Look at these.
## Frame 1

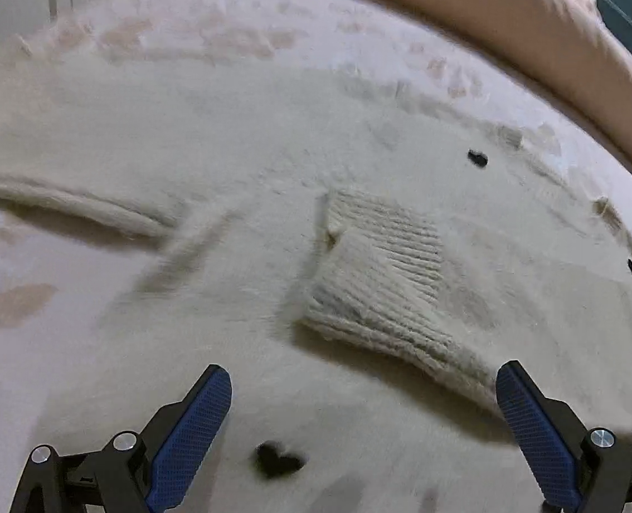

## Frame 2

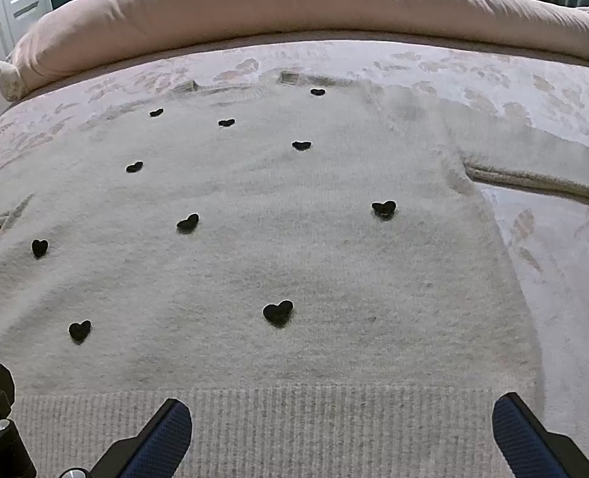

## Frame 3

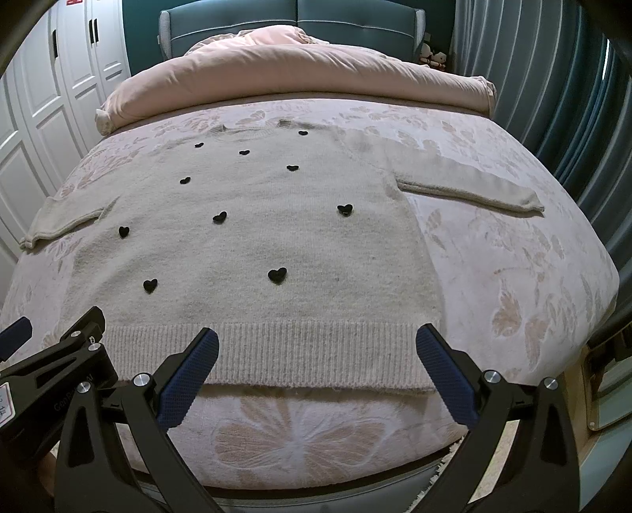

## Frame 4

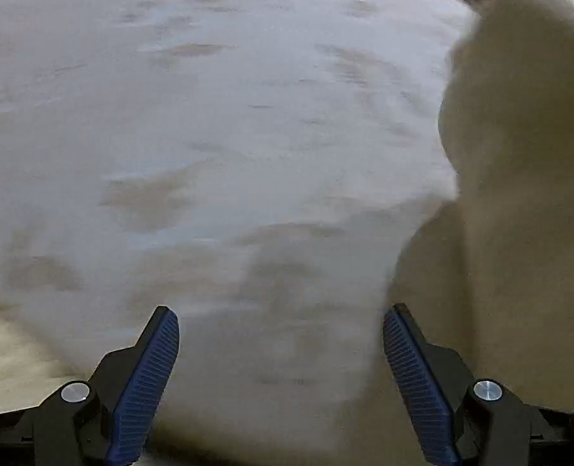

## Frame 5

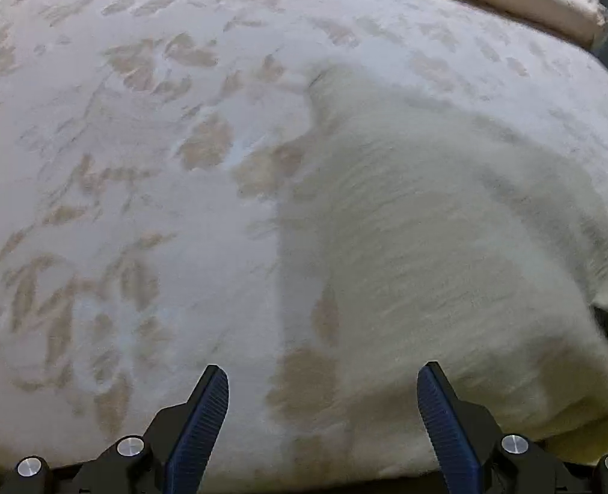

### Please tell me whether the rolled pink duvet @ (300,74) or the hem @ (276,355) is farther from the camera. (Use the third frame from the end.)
The rolled pink duvet is further.

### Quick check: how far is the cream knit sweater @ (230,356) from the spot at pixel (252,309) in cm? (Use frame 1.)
Approximately 2.5cm.

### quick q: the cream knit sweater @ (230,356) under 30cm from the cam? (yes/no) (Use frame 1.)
yes

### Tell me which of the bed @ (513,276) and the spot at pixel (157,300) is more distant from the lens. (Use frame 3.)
The bed @ (513,276), by depth.

